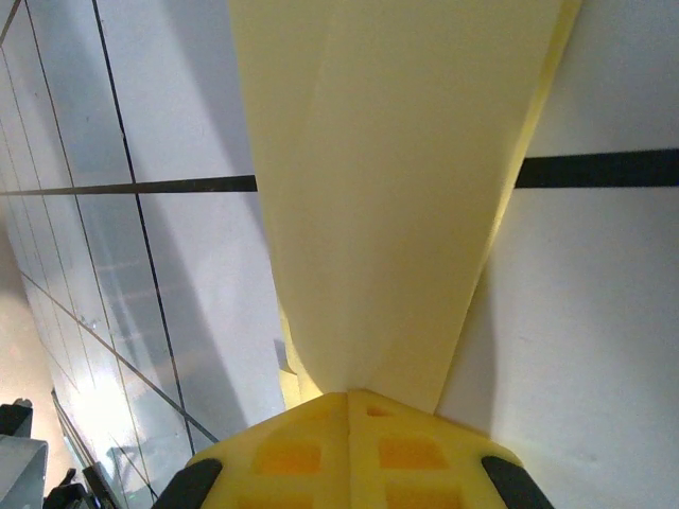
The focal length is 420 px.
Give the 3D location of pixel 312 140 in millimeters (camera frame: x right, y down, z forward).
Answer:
(-5, -22, 77)

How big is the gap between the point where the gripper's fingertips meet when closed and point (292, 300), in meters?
0.028

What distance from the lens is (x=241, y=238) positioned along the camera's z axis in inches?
4.42

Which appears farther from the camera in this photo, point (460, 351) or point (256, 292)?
point (256, 292)

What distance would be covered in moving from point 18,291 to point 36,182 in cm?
39.0

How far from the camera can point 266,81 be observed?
0.083 metres

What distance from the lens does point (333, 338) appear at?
0.089 metres

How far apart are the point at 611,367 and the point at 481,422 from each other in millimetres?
24

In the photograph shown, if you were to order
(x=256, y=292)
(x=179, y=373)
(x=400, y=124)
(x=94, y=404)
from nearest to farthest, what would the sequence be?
(x=400, y=124)
(x=256, y=292)
(x=179, y=373)
(x=94, y=404)

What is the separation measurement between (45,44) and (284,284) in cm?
20.1

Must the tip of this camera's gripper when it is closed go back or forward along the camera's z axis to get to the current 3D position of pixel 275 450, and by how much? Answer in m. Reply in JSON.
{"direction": "back", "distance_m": 0.022}

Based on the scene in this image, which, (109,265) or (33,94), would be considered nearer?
(109,265)

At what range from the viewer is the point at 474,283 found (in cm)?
6.4

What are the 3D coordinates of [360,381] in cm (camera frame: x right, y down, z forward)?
(0.4, 2.5, 8.7)

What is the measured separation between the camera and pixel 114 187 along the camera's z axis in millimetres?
180

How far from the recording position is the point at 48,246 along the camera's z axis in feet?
1.114

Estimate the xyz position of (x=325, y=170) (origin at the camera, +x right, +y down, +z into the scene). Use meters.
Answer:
(-0.003, -0.016, 0.077)

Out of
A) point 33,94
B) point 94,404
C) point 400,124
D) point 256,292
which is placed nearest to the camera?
point 400,124

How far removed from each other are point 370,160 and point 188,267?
96mm

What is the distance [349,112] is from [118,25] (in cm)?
11.3

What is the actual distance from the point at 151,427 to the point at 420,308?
0.225m

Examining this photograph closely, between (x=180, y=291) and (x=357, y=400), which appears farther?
(x=180, y=291)

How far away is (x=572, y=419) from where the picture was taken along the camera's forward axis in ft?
0.193

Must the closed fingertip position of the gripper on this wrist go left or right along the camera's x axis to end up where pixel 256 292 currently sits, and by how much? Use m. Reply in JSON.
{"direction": "left", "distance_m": 0.025}

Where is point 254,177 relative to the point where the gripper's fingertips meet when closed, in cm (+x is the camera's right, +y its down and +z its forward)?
(-2.3, -5.4, 0.8)

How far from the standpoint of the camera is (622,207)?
4.8cm

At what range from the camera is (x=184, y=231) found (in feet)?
0.453
